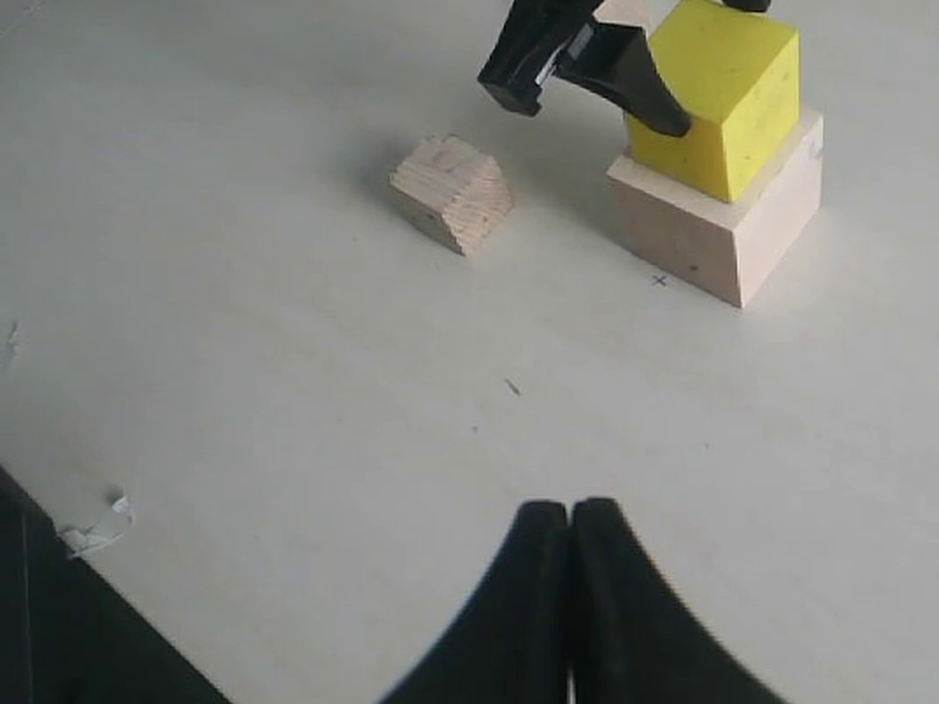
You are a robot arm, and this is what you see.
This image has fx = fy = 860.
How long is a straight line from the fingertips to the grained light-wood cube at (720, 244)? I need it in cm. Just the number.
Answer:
33.6
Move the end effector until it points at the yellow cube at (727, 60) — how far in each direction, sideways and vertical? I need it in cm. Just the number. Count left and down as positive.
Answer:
[-7.7, -4.9]
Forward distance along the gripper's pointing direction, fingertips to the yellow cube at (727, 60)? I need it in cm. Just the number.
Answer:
30.3
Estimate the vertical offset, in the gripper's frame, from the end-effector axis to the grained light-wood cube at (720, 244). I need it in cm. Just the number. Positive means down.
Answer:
4.1
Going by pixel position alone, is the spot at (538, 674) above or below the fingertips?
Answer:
below
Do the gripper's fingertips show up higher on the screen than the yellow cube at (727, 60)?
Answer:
no
